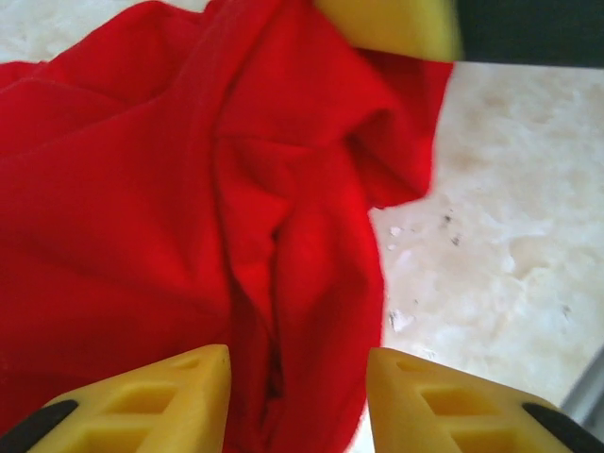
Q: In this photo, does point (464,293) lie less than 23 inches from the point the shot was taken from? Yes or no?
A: Yes
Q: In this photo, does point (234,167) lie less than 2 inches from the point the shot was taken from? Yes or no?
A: No
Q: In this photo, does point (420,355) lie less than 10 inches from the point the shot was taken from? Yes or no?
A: Yes
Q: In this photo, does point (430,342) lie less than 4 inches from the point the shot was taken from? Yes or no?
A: No
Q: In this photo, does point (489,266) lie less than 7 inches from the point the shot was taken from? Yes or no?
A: No
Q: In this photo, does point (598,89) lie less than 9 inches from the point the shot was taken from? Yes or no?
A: No
